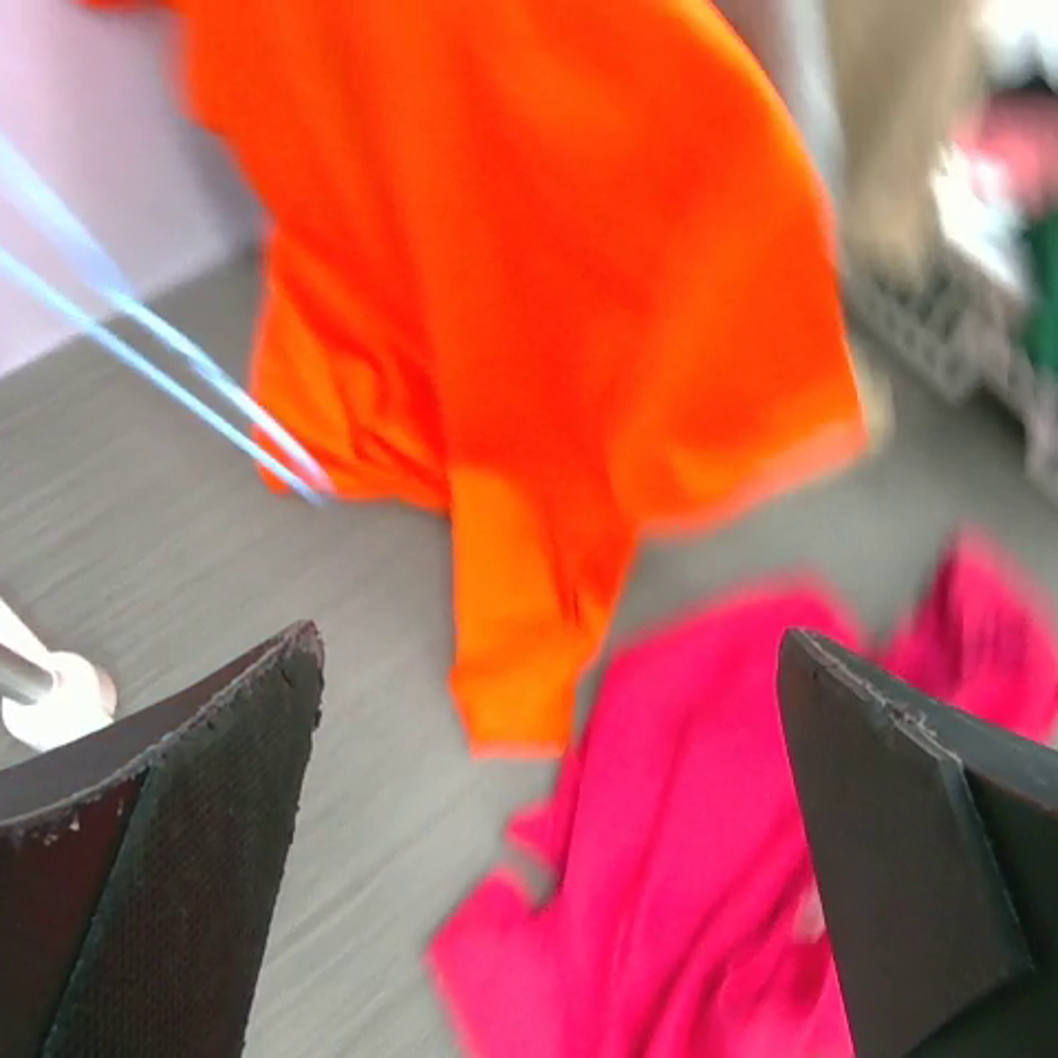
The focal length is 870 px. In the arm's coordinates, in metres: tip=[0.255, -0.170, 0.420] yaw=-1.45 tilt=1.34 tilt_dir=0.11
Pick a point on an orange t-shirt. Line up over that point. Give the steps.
Orange t-shirt: at (554, 329)
Spot straight below the gripper: (544, 868)
Error right in the image ≈ 0.001 m
Error up in the image ≈ 0.219 m
Image right, in the arm's axes = (cos(yaw), sin(yaw)) = (cos(-1.45), sin(-1.45)) = (0.121, -0.993)
Image up, in the arm's axes = (-sin(yaw), cos(yaw)) = (0.993, 0.121)
Move = error right * image right + error up * image up = 0.001 * (0.121, -0.993) + 0.219 * (0.993, 0.121) = (0.218, 0.026) m
Goal = tip + move = (0.255, -0.170) + (0.218, 0.026) = (0.473, -0.144) m
Length of the move = sqrt(0.218^2 + 0.026^2) = 0.220 m
Lined up before moving (within 0.02 m)? 0.220 >= 0.02, so no
